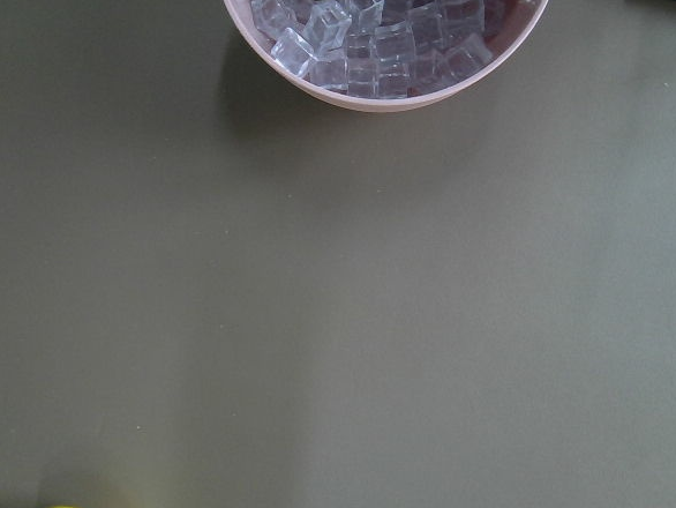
Query: Report the depth value at the surface at column 306, row 431. Report lengths in centimetres.
Result: 39.0 centimetres.
Query: Estimate how far the surface at column 430, row 217 lies from the surface at column 306, row 431 in the physical scene. Report lengths in centimetres.
Result: 18.1 centimetres.
Query: does the surface at column 432, row 152 exceed 66 centimetres in distance from the camera
(yes/no)
Result: No.
Query: How far do you reckon the surface at column 155, row 134 is from the surface at column 577, row 144? Report lengths in centimetres.
Result: 31.6 centimetres.
Query: If you measured straight from the surface at column 124, row 277 to the surface at column 432, row 152 with a ruler, what would you get? Report lengths in centimetres.
Result: 24.9 centimetres.
